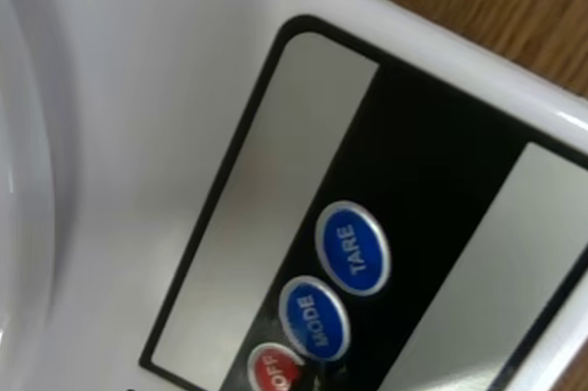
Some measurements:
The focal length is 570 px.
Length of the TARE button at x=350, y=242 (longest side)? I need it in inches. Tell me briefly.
Around 0.6 inches, longest side.
